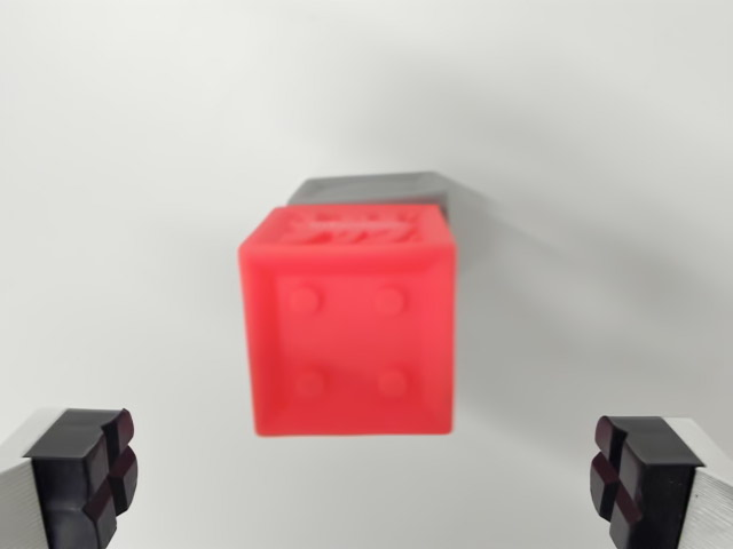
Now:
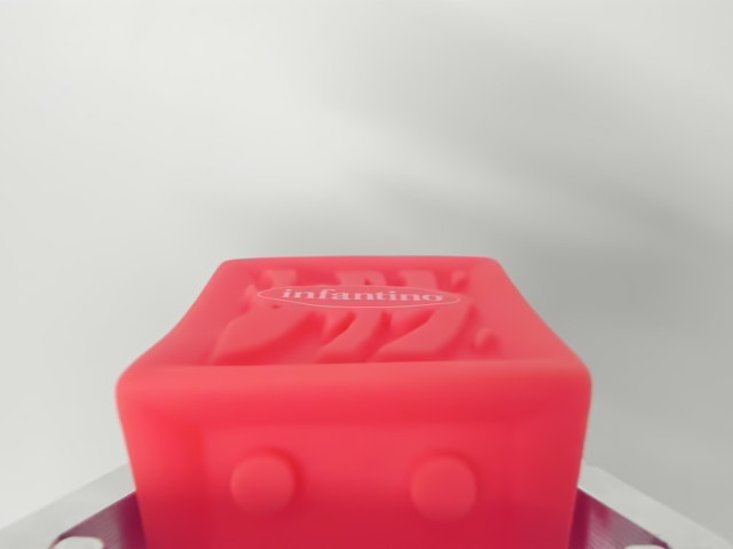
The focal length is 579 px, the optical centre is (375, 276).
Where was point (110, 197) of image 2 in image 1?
[191, 44]
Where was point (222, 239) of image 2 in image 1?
[319, 103]
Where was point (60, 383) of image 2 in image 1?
[115, 274]
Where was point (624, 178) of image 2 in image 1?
out of view
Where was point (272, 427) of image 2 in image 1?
moved
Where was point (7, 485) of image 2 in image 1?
[43, 396]
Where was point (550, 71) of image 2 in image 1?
out of view
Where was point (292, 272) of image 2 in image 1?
moved
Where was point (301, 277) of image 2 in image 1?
moved
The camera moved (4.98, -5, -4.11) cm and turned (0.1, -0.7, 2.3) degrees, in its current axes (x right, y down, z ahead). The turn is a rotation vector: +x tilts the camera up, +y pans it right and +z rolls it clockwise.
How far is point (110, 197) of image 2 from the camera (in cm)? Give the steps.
Match in image 1: (191, 44)
Lens distortion: small
Without the rotation = (191, 44) rotated by (-0.1, 0.7, -2.3) degrees = (190, 53)
Parallax in y = 53 - 197 = -144 px
Pixels from centre = 53 - 276 = -223 px
Depth = (focal length * move down - pixels from centre * move ahead) / parallax = (579 * (-5) - (-223) * (-4.11)) / (-144) = (-2895 - 916.53) / (-144) = -3811.53 / (-144) = 26.5 cm
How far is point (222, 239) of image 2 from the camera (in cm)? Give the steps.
Match in image 1: (319, 103)
Lens distortion: small
Without the rotation = (319, 103) rotated by (-0.1, 0.7, -2.3) degrees = (319, 107)
Parallax in y = 107 - 239 = -132 px
Pixels from centre = 107 - 276 = -169 px
Depth = (focal length * move down - pixels from centre * move ahead) / parallax = (579 * (-5) - (-169) * (-4.11)) / (-132) = (-2895 - 694.59) / (-132) = -3589.59 / (-132) = 27.2 cm
